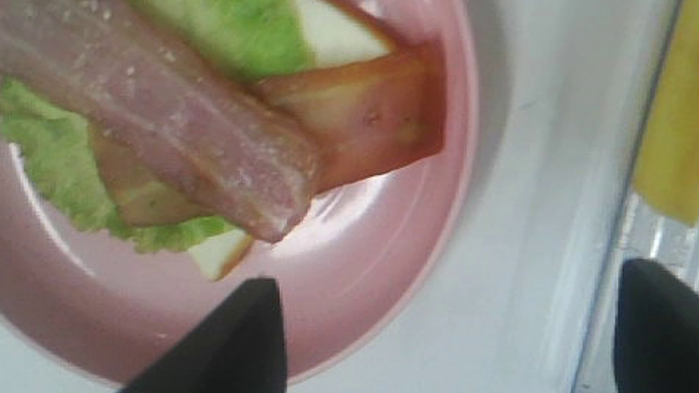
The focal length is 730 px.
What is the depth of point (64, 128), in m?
0.26
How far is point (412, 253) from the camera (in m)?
0.26
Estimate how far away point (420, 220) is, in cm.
26.8
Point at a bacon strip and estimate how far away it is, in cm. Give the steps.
Location: (44, 21)
Edge pixels: (112, 137), (177, 38)
Span in the image = sqrt((177 - 112)^2 + (137 - 38)^2) = 118 px
Real span ≈ 4.1 cm
Depth = focal length * real span / span in the image = 730 * 4.1 / 118 = 25.4 cm
